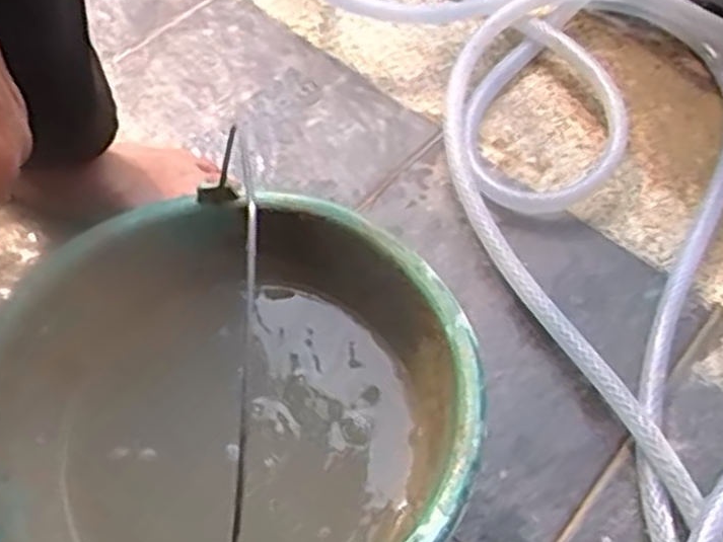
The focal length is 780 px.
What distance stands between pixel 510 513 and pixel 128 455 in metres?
0.26

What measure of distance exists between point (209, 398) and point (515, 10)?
1.739 feet

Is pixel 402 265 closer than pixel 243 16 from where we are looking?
Yes

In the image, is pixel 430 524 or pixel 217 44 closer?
pixel 430 524

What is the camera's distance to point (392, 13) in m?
0.75

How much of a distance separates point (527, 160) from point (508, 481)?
310 mm

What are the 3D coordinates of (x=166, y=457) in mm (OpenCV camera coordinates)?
(-117, 113, 497)

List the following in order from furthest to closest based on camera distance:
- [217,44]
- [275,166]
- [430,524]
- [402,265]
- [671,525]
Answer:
[217,44] > [275,166] > [671,525] > [402,265] > [430,524]

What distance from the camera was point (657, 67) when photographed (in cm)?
79.9

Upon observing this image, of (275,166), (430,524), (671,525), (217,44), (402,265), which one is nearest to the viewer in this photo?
(430,524)

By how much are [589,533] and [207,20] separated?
0.63 meters

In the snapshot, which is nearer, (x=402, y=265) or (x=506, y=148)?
(x=402, y=265)

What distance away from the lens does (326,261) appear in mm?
504

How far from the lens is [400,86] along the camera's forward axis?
0.78 metres

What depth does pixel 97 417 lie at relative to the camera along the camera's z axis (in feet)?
1.64

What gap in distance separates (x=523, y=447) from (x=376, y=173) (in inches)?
11.25

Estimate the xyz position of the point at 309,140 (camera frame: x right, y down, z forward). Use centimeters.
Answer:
(-4.7, -12.3, 74.9)

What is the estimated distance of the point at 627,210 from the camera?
69.7cm

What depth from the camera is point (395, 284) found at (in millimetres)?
477

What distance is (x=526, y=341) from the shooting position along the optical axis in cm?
62.7

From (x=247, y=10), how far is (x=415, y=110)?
0.760 feet

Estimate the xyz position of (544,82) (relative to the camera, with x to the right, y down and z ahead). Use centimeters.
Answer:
(18.7, -19.3, 78.4)

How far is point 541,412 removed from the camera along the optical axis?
1.939ft
